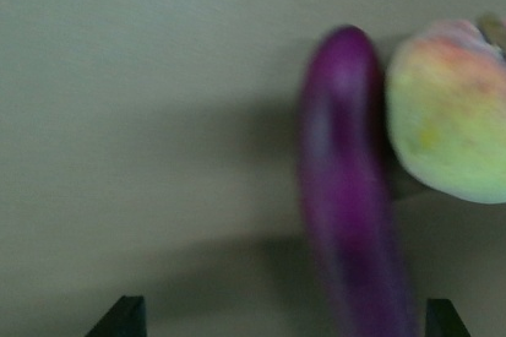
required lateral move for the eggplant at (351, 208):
right
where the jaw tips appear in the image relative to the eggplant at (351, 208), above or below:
below
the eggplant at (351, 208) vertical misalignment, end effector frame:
up by 2.6 cm
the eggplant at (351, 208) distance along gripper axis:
3.5 cm
